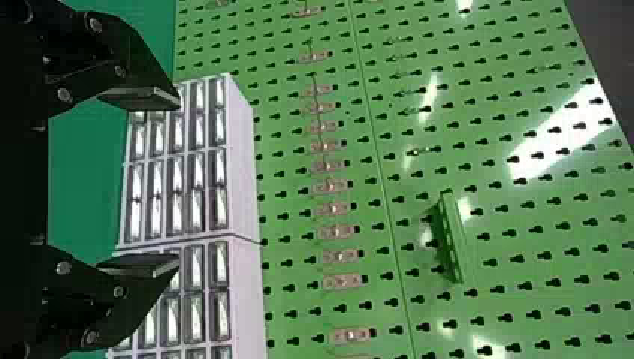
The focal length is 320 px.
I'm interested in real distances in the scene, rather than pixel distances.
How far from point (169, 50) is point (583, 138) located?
3.327 ft

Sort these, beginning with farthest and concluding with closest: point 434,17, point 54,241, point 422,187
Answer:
1. point 434,17
2. point 422,187
3. point 54,241

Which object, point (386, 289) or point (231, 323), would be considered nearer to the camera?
point (231, 323)

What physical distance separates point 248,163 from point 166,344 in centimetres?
36.7

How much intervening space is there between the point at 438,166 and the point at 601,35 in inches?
68.92

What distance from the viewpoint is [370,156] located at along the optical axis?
0.719 meters

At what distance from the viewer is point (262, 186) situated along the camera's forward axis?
2.408 feet

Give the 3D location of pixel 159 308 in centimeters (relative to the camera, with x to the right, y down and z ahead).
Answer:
(-26.1, 20.7, 52.5)

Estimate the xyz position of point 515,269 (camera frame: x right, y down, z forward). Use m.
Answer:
(0.373, 0.166, 0.607)

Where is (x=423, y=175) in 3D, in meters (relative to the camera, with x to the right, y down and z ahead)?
(0.224, -0.015, 0.686)

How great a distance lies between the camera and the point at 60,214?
1.579 ft

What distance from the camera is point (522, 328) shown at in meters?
0.577

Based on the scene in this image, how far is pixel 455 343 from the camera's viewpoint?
585 millimetres

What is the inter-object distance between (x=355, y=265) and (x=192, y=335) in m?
0.319

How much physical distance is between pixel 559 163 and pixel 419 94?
0.321 m

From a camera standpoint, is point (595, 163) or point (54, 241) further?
point (595, 163)

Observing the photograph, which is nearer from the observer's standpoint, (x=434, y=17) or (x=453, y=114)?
(x=453, y=114)

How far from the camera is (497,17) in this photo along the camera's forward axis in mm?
774

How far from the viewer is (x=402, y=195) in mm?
681

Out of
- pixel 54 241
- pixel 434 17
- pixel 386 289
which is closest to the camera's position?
pixel 54 241

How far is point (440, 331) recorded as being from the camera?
1.951 ft

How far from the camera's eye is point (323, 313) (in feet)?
2.076

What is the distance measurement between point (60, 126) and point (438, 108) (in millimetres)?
720
